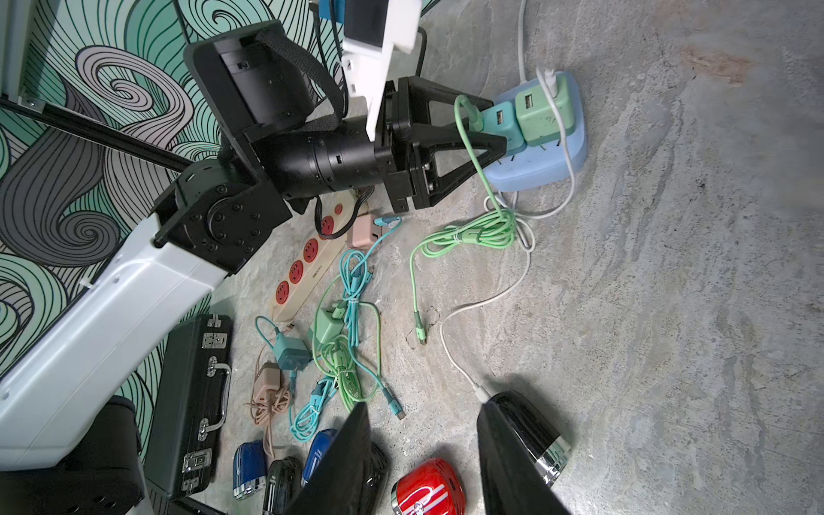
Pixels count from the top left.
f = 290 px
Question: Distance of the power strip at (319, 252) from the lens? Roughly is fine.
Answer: About 18 inches

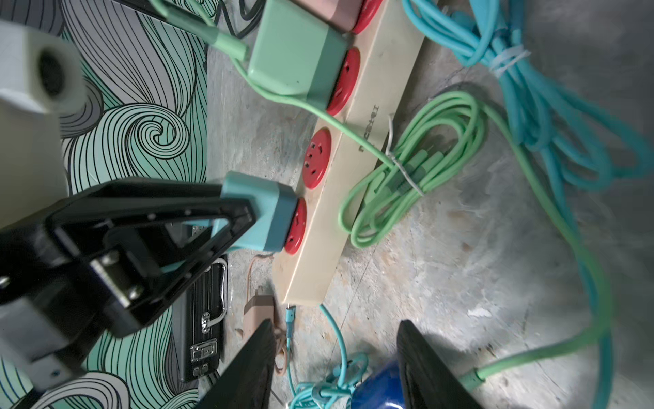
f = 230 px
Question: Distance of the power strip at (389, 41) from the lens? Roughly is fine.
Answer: About 5 inches

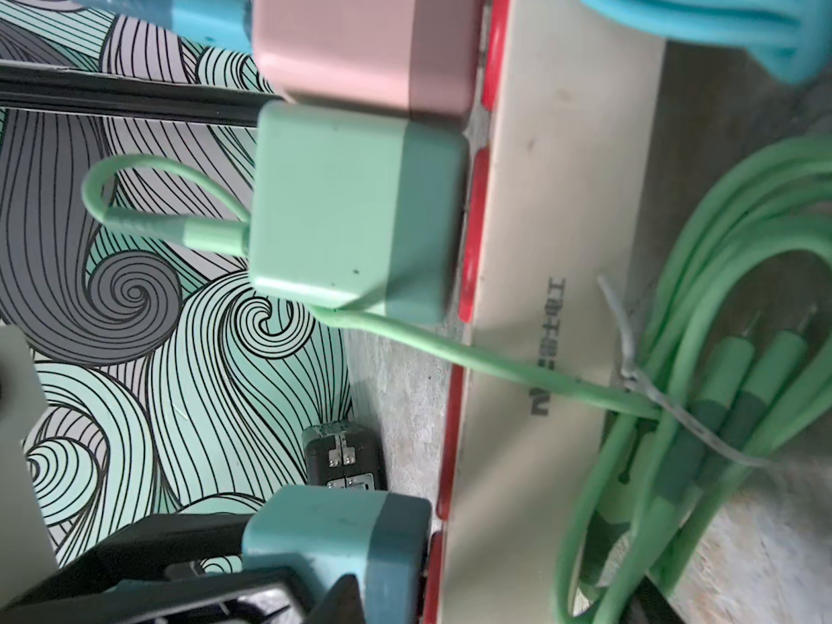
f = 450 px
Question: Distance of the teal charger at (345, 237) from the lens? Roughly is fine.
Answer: About 4 inches

